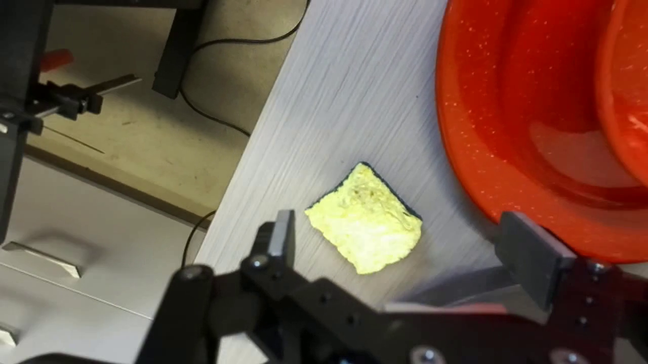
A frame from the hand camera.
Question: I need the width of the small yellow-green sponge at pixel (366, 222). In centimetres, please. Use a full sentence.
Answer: Side to side, the width of the small yellow-green sponge at pixel (366, 222) is about 6.5 cm.

